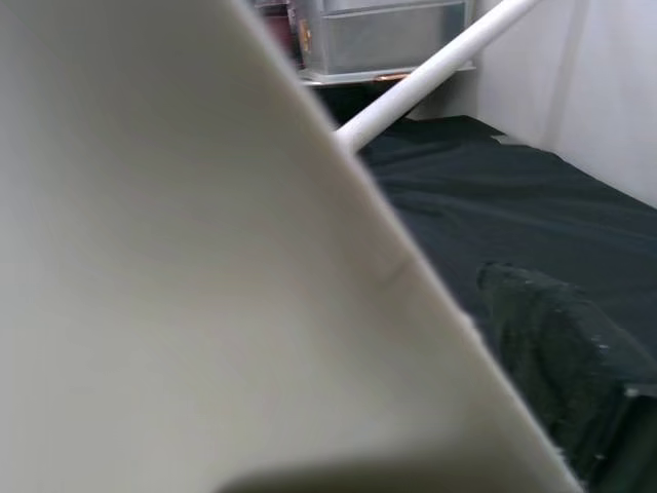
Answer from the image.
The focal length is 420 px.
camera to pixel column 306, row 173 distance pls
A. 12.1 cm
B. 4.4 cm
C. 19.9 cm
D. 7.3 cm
D
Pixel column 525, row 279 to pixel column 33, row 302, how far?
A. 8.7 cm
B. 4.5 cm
A
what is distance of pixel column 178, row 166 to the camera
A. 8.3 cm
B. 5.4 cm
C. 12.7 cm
B
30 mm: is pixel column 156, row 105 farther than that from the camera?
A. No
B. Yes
B
